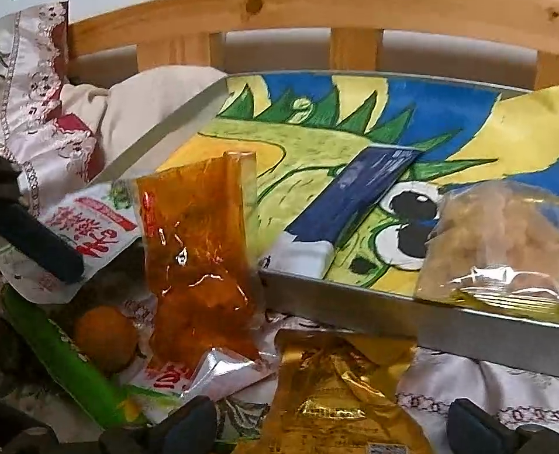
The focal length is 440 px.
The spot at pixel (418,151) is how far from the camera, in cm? 30.9 cm
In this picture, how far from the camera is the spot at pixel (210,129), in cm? 42.2 cm
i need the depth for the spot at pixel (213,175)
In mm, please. 191 mm
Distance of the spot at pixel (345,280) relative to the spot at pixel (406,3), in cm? 26.6 cm
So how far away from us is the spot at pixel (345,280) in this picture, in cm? 22.7 cm
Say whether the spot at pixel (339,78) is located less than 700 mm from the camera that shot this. Yes
